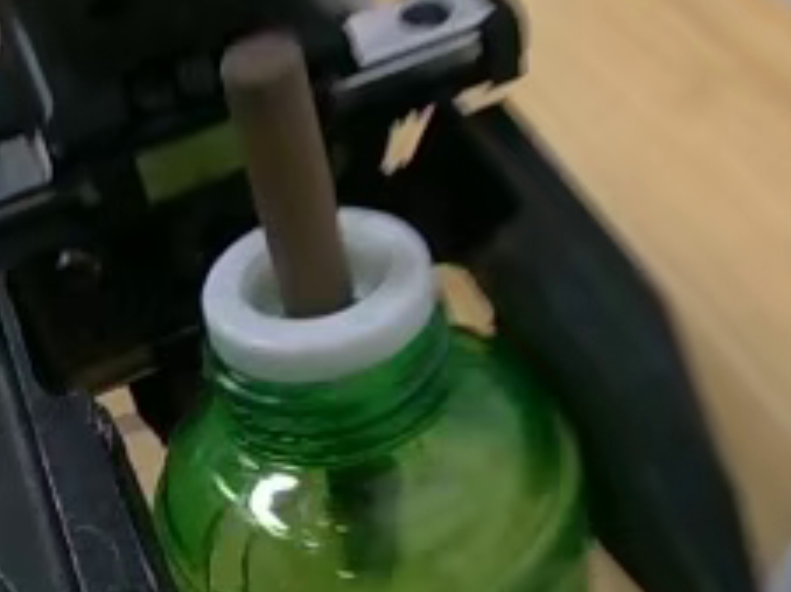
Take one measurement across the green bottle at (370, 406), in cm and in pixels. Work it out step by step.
Physical size ~ 3.6 cm
Opposite edges: (155, 500), (499, 351)
Size in pixels = sqrt((499 - 155)**2 + (500 - 351)**2) = 375 px
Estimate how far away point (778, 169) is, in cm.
42.4
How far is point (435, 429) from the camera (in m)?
0.120
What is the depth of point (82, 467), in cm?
13.9
